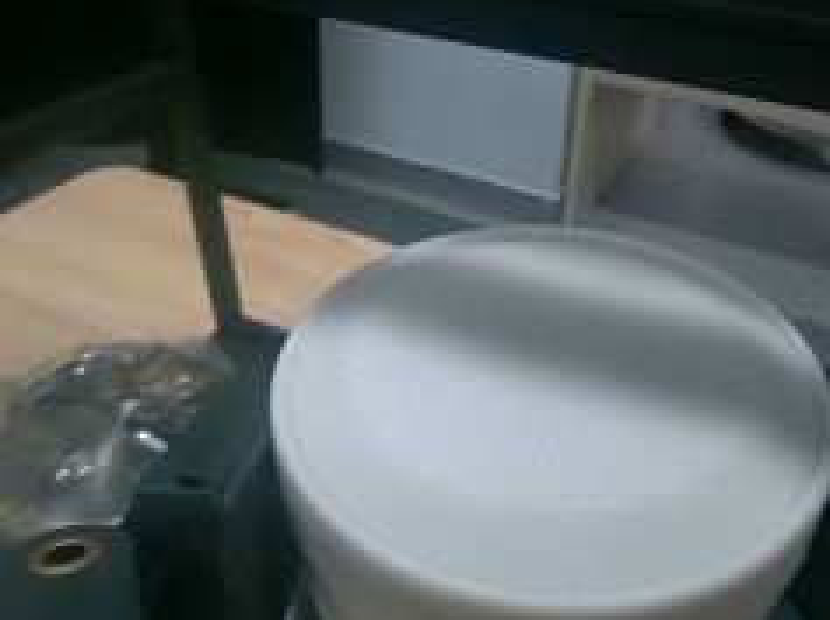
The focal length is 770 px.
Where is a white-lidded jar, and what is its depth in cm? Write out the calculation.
Position in the image: (558, 422)
Endpoints: (288, 493), (824, 493)
Size in pixels = 824 − 288 = 536 px
True size ≈ 4.9 cm
Depth = focal length × true size ÷ size in pixels = 770 × 4.9 ÷ 536 = 7.0 cm
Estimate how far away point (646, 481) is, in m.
0.070
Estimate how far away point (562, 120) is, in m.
1.657
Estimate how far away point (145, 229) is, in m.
0.540
